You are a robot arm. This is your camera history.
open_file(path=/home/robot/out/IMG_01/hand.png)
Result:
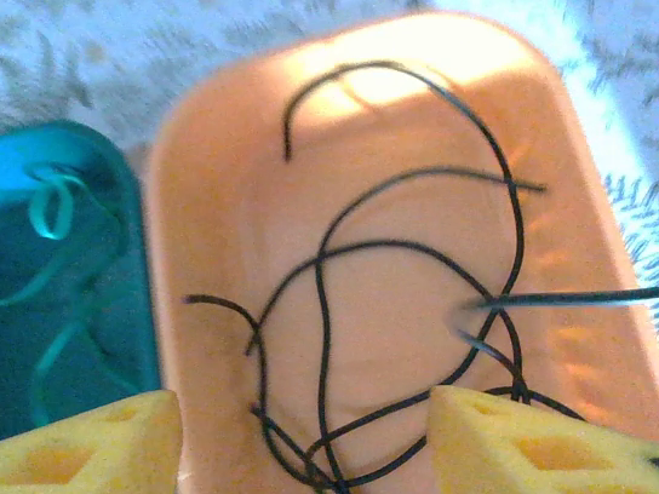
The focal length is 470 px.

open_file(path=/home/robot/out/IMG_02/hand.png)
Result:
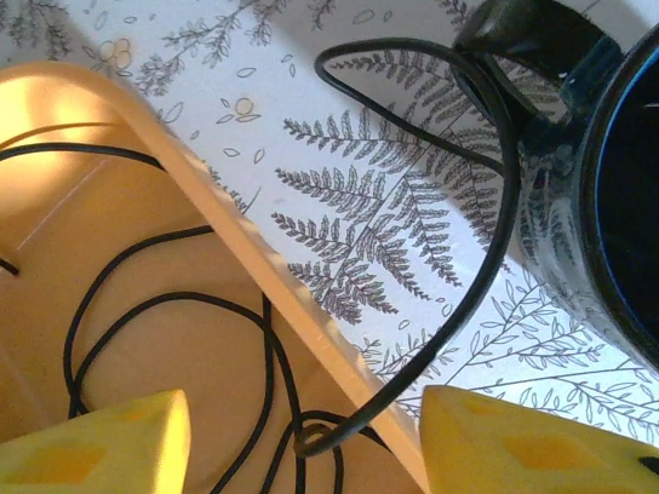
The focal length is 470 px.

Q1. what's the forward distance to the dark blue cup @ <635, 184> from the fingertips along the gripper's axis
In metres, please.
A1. Approximately 0.074 metres.

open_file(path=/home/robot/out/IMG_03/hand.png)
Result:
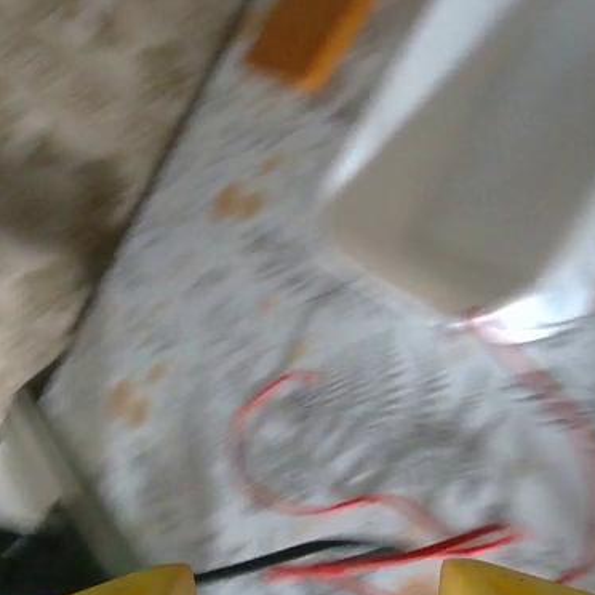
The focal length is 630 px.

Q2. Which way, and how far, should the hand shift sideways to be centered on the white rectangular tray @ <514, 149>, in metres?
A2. 0.119 metres to the right or so.

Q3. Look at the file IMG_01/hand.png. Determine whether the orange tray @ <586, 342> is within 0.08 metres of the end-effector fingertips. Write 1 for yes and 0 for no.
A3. 0

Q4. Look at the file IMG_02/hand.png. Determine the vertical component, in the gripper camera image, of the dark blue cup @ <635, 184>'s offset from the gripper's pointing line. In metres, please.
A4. Around 0.021 metres up, I think.

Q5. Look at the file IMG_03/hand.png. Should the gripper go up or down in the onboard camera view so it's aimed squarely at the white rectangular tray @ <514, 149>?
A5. It's up.

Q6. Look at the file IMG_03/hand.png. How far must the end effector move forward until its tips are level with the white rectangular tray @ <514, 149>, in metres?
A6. Something like 0.304 metres.

